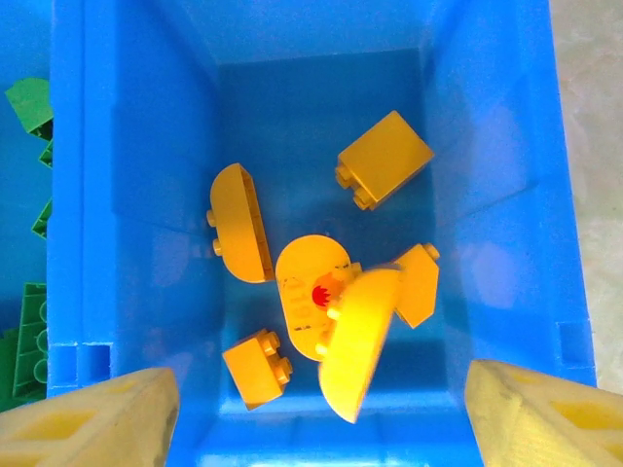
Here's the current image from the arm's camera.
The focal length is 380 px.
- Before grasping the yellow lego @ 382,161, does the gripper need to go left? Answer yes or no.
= no
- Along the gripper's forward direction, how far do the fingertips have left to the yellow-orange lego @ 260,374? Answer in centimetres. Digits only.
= 7.3
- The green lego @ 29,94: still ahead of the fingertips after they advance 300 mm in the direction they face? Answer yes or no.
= no
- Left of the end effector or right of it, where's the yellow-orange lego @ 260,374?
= left
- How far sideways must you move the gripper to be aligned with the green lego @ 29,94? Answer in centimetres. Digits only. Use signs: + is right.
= -16.2
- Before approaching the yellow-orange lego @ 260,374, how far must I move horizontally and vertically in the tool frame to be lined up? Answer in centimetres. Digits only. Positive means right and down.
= [-2.9, 7.1]
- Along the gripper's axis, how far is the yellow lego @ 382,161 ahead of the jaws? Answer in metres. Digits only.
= 0.123
